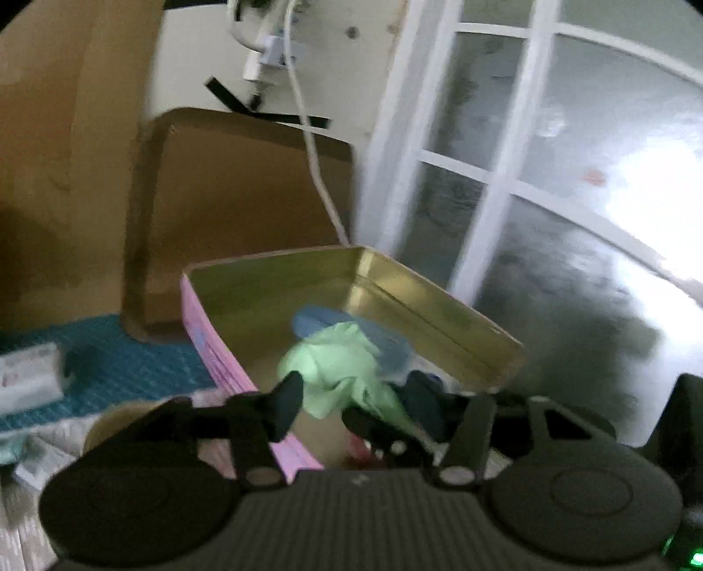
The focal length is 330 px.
### From where the camera sits, does the spot at pixel x=482, y=207 lie nearer than the spot at pixel x=625, y=221? Write 1 for yes and 0 for no.
0

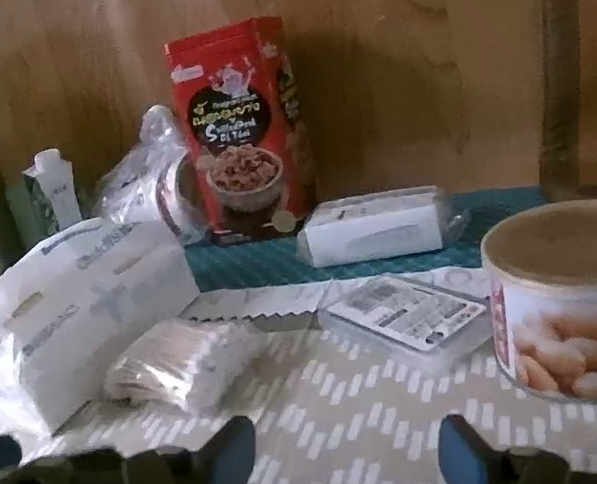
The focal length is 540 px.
### From where the camera sits, does the spot at pixel x=399, y=396 lie nearer than the spot at pixel x=38, y=41? Write 1 for yes and 0 for no.
1

